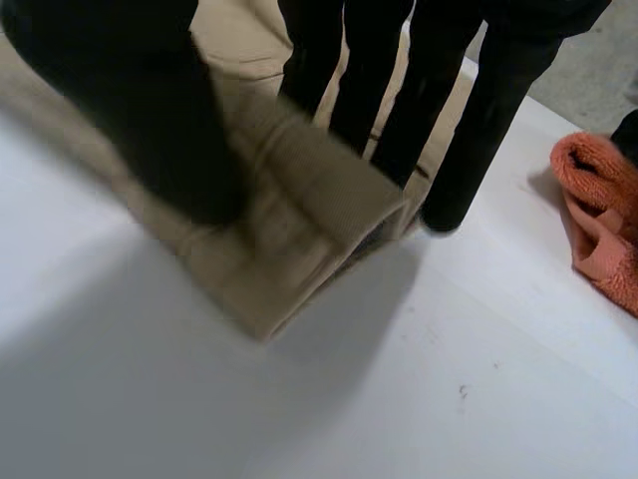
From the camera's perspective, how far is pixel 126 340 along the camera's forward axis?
0.102m

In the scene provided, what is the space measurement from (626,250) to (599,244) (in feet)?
0.052

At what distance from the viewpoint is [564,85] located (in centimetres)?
57.0

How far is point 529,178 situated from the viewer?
0.314 m

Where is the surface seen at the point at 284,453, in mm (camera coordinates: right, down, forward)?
(-8, 55, 99)

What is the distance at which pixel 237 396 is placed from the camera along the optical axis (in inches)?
4.09

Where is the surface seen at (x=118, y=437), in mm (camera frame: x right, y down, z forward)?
(-44, 45, 87)

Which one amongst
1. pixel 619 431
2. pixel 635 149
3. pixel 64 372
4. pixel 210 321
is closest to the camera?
pixel 64 372

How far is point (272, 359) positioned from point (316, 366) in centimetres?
1.4

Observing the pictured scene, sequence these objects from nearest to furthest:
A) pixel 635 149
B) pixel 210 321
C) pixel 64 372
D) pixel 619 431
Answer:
pixel 64 372 < pixel 210 321 < pixel 619 431 < pixel 635 149

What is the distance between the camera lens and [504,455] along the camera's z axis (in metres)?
0.125

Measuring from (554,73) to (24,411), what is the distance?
693 millimetres

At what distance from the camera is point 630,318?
0.219 meters

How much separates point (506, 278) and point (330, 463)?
0.138 metres

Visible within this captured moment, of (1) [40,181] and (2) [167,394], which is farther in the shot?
(1) [40,181]

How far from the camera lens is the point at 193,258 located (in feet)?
0.411

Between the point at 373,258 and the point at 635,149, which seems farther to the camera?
the point at 635,149

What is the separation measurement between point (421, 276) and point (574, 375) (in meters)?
0.078

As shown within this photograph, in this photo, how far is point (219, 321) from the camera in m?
0.117

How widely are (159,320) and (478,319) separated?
12.7 centimetres

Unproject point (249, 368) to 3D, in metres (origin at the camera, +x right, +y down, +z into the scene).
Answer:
(-0.019, 0.037, 0.110)

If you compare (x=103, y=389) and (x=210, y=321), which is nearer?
(x=103, y=389)

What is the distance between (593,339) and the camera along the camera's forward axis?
7.52 inches
